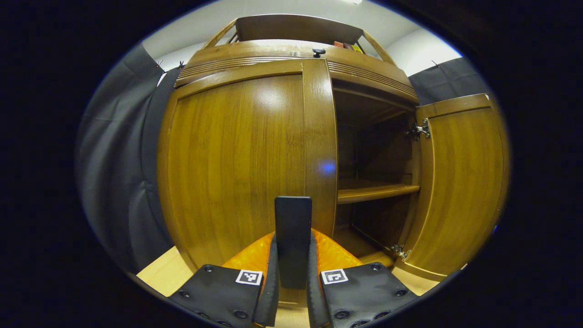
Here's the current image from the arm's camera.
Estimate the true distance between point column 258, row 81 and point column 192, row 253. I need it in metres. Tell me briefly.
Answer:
~0.350 m
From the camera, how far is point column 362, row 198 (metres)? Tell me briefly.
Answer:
0.243 m or so.
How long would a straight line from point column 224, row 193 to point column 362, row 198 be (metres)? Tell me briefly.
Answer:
Best guess: 0.232 m.
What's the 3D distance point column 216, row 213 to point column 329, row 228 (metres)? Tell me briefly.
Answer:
Straight line: 0.148 m.
